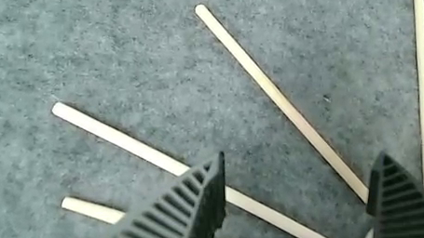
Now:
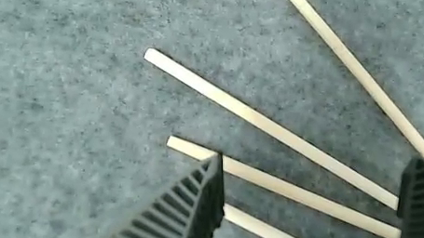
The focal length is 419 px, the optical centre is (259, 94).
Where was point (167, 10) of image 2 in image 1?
[62, 74]
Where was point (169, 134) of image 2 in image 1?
[65, 195]
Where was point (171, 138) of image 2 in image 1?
[67, 199]
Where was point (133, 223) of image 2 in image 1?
on the gripper
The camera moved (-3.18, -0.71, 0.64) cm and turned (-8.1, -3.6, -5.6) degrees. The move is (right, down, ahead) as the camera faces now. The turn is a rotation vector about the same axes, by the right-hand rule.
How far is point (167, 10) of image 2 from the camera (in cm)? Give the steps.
In image 1: (62, 74)
Lens distortion: small
Without the rotation = (62, 74) rotated by (8.1, 3.6, 5.6) degrees = (95, -3)
Parallax in x = 95 - 167 = -72 px
Pixels from centre = 95 - 259 = -164 px
Depth = (focal length * move right - pixels from centre * move ahead) / parallax = (419 * (-3.18) - (-164) * 0.64) / (-72) = (-1332.42 - (-104.96)) / (-72) = -1227.46 / (-72) = 17.0 cm
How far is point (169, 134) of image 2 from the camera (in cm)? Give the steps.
In image 1: (65, 195)
Lens distortion: small
Without the rotation = (65, 195) rotated by (8.1, 3.6, 5.6) degrees = (94, 115)
Parallax in x = 94 - 169 = -75 px
Pixels from centre = 94 - 259 = -165 px
Depth = (focal length * move right - pixels from centre * move ahead) / parallax = (419 * (-3.18) - (-165) * 0.64) / (-75) = (-1332.42 - (-105.6)) / (-75) = -1226.82 / (-75) = 16.4 cm
